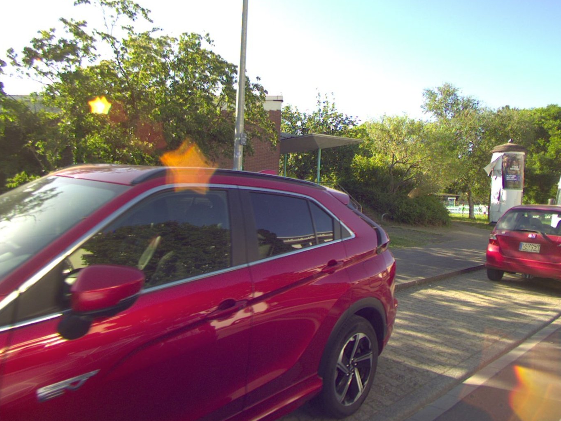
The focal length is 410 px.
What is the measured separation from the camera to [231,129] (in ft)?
38.4

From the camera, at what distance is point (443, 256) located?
31.9ft

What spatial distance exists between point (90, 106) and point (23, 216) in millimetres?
9894

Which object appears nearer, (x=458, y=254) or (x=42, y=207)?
(x=42, y=207)

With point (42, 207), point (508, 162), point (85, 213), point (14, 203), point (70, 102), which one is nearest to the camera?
point (85, 213)

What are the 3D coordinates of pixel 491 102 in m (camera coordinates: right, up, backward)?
(13.85, 6.88, -27.91)

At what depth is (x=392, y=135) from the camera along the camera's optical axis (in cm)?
1923

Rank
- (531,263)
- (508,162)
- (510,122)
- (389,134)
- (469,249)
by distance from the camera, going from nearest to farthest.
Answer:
(531,263) < (469,249) < (389,134) < (508,162) < (510,122)

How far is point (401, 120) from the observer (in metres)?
18.5

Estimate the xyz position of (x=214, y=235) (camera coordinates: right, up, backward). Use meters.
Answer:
(-0.61, -0.22, -3.69)

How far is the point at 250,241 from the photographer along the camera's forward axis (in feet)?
11.3

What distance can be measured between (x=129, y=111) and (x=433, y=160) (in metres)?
13.2

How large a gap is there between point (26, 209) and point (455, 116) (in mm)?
29445

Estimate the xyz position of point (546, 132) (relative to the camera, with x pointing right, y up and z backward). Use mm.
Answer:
(19490, 5509, -31336)

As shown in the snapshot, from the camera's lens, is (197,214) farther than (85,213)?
Yes

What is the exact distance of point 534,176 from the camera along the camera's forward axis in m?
30.6

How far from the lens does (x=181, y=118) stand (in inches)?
497

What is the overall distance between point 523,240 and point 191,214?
7.48m

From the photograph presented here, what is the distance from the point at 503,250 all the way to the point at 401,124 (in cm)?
1135

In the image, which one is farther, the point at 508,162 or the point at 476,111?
the point at 476,111

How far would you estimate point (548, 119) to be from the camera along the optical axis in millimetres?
31458

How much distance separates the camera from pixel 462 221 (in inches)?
886

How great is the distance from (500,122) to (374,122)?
11323 mm
